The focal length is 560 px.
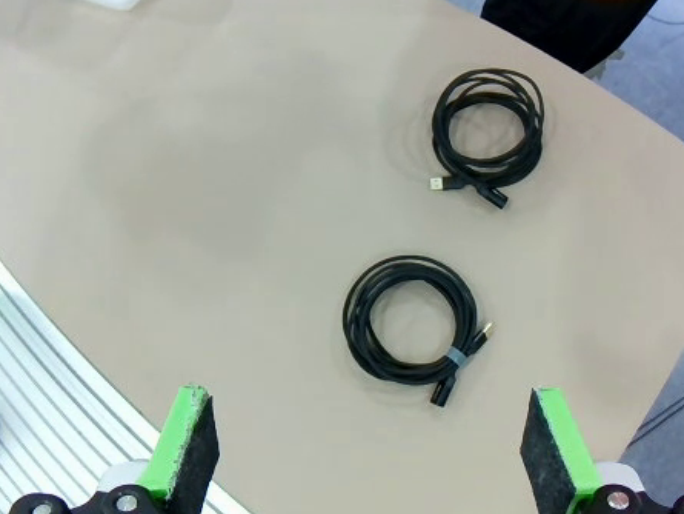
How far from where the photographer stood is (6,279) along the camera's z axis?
2.560ft

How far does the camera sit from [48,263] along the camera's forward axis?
61.5 centimetres

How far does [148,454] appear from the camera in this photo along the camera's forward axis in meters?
0.68

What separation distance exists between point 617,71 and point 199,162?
4.851 ft

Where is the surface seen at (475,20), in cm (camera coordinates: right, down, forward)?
(16.3, -29.0, 63.2)

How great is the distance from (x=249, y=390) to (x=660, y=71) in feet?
5.47

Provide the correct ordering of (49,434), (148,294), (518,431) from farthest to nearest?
(49,434) → (148,294) → (518,431)

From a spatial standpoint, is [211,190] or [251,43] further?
[251,43]

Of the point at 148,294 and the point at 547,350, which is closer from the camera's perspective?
the point at 547,350

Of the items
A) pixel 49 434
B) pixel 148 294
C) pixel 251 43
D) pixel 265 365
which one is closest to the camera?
pixel 265 365

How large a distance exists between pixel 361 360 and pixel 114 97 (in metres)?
0.46

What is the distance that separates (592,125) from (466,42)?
17.9 centimetres

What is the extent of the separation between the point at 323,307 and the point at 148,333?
0.634 feet

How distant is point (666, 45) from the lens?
155.7cm

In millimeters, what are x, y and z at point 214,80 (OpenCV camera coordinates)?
(-157, -216, 652)

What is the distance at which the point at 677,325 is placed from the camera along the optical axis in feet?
1.66

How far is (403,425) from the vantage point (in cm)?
51.7

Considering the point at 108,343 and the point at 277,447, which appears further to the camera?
the point at 108,343

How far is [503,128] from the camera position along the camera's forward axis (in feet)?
1.93

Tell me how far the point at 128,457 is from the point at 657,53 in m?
1.85

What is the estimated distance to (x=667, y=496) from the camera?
3.971ft

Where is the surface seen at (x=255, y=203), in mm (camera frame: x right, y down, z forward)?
(-93, -57, 599)

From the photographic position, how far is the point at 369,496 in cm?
50.1
